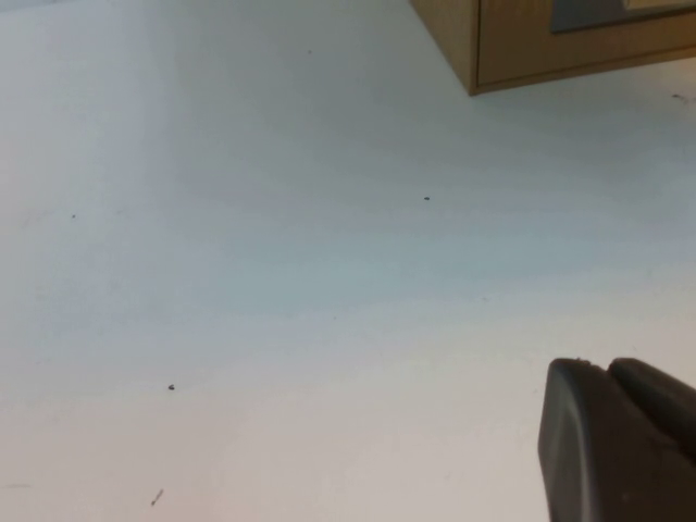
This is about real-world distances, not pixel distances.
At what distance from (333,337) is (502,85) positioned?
0.772ft

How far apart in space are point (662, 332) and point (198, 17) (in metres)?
0.488

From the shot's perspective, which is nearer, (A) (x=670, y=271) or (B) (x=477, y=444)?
(B) (x=477, y=444)

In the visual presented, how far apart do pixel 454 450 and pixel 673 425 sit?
16.2cm

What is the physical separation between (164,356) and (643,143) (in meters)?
0.286

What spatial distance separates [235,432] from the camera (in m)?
0.264

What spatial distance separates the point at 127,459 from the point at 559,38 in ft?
1.153

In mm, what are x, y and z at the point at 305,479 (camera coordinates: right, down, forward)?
(-17, 78, 245)

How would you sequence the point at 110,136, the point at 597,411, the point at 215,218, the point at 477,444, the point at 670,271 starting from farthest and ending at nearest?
the point at 110,136 > the point at 215,218 > the point at 670,271 > the point at 477,444 > the point at 597,411

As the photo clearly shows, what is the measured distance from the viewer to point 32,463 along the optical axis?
26.4 centimetres

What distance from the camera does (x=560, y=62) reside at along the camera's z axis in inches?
17.12

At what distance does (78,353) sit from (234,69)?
11.30 inches

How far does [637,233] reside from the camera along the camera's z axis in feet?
1.068

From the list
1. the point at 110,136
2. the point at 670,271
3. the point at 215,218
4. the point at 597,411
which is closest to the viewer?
the point at 597,411

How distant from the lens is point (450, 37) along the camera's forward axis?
45.8 cm

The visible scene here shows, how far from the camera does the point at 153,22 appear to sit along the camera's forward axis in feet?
1.980

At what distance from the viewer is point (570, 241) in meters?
0.326

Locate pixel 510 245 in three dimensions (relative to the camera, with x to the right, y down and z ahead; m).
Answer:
(0.079, -0.011, 0.329)

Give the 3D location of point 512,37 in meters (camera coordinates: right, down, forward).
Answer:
(0.102, -0.144, 0.418)

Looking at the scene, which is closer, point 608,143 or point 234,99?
point 608,143

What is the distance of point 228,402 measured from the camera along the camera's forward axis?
0.275 meters

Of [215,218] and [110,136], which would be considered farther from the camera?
[110,136]

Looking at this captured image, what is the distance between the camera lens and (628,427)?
0.091 m
